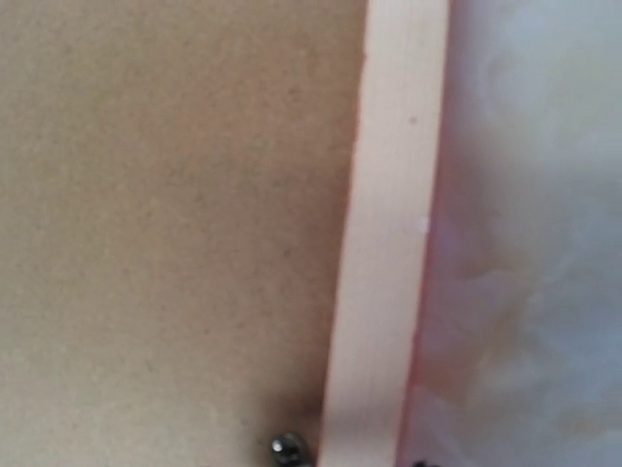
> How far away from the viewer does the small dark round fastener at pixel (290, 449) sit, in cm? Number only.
10.8
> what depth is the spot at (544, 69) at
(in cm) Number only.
10.0
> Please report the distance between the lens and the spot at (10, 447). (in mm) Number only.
137
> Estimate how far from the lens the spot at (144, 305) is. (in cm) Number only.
12.2
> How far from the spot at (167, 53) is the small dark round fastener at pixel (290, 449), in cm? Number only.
10.2
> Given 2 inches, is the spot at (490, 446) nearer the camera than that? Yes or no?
no
